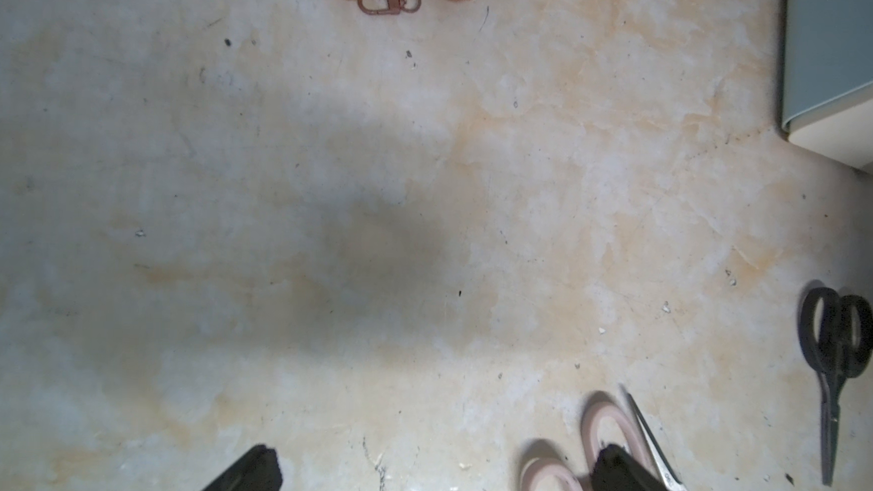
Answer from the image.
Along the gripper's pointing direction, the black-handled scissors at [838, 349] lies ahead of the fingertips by 0.11 meters.
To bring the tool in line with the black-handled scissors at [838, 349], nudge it right.
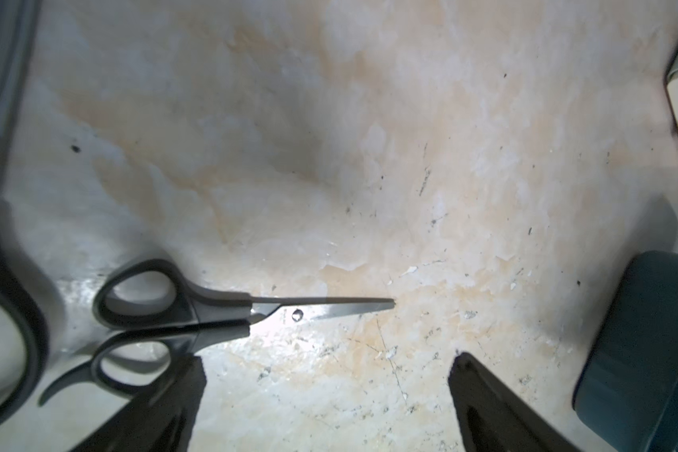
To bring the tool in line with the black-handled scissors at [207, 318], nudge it left.
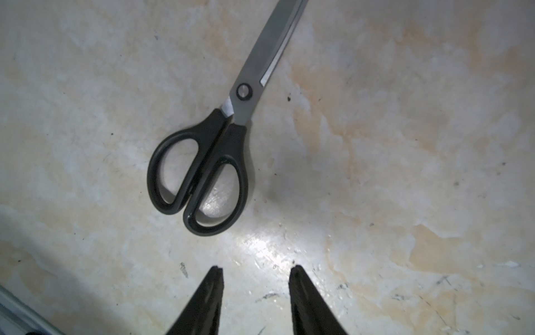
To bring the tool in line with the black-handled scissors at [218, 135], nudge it left.
